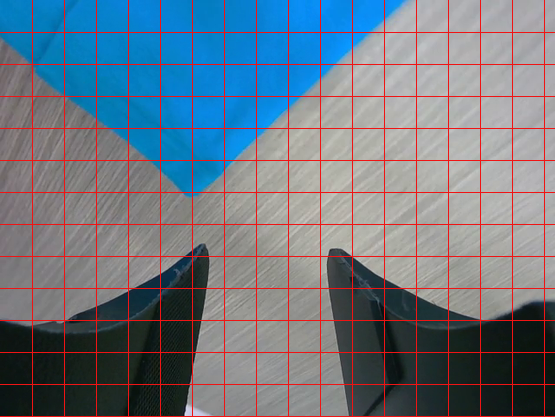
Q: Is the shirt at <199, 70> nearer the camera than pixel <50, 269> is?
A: yep
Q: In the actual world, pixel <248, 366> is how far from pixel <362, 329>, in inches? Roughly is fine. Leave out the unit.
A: 11
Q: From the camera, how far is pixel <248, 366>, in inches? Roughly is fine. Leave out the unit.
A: 14
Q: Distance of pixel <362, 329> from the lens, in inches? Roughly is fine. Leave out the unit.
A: 4
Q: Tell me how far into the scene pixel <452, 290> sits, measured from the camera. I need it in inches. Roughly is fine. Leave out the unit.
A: 11
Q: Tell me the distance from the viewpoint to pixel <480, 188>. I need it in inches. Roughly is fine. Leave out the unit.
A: 9
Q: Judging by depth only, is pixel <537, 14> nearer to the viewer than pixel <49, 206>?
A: yep
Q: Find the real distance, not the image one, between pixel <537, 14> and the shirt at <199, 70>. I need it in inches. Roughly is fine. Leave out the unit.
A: 7
